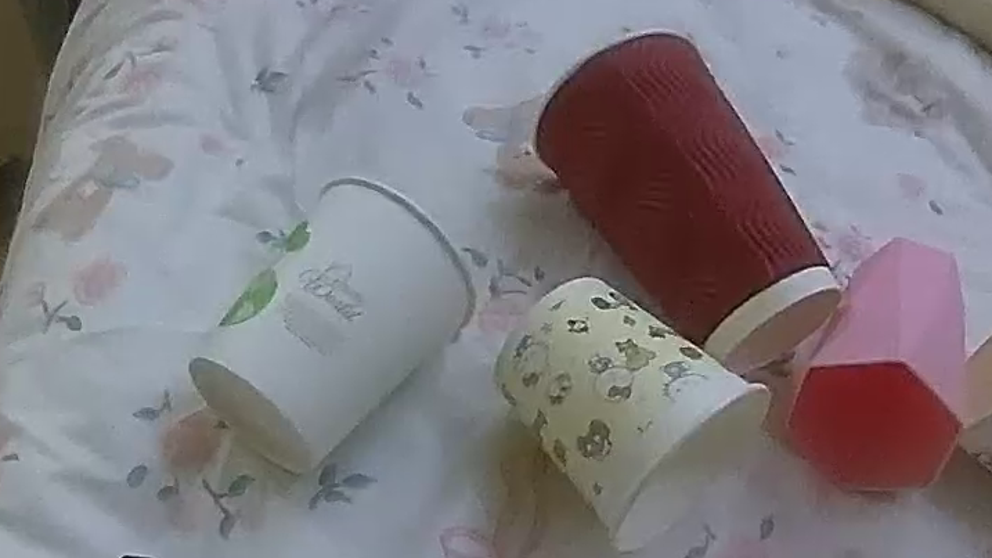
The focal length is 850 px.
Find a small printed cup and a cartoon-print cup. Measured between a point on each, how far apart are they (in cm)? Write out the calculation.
Small printed cup: at (365, 295), depth ≈ 26.0 cm
Cartoon-print cup: at (634, 407), depth ≈ 24.7 cm
Offset in the image plane ≈ 8.8 cm
Depth offset = 26.0 − 24.7 = 1.3 cm
Straight-line distance = √(offset in the image plane² + depth offset²) = √(8.8² + 1.3²) = 8.9 cm
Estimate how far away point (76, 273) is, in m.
0.289
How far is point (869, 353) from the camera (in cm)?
27.9
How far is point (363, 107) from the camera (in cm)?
38.8
